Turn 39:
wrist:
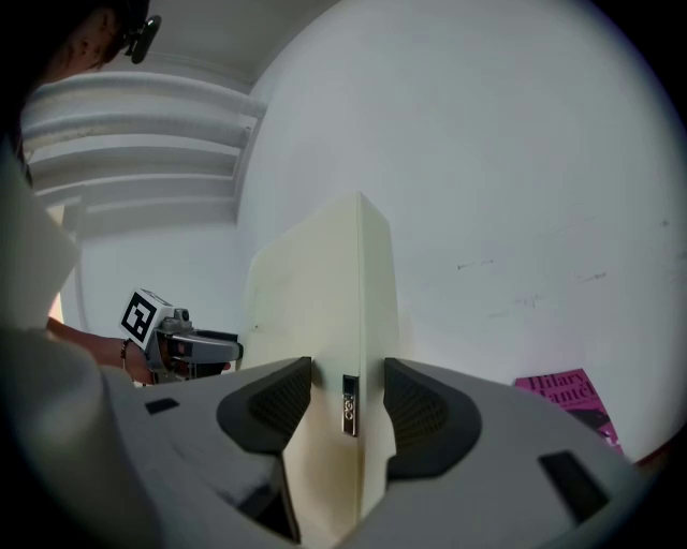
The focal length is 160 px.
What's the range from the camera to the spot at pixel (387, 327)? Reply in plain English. Depth: 11.3 centimetres.
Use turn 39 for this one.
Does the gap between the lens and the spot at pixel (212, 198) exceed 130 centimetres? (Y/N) N
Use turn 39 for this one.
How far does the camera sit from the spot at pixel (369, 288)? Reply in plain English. Around 11.0 centimetres.
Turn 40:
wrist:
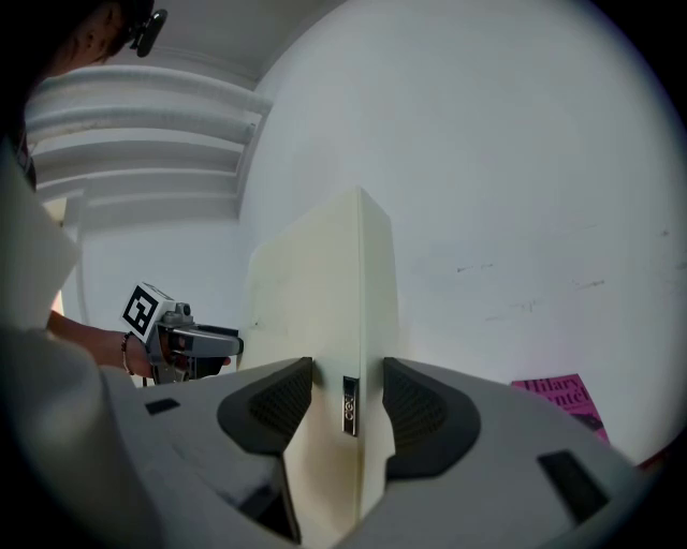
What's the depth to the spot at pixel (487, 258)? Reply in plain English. It's roughly 24.1 centimetres from the lens.
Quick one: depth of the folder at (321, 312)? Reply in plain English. 12.5 centimetres or so.
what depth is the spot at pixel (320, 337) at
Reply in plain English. 12.1 centimetres, roughly.
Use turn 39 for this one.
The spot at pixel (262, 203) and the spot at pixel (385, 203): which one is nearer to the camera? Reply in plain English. Pretty sure it's the spot at pixel (385, 203).
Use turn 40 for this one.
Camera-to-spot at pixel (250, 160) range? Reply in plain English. I'd estimate 71.0 centimetres.
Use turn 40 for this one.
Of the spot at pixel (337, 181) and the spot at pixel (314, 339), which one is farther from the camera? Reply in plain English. The spot at pixel (337, 181) is the more distant one.
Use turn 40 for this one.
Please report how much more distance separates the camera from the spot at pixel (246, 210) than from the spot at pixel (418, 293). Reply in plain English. 45.2 centimetres.
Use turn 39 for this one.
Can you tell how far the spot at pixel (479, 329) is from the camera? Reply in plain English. That's 26.2 centimetres.
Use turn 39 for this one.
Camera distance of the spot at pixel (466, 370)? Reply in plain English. Roughly 28.1 centimetres from the viewpoint.
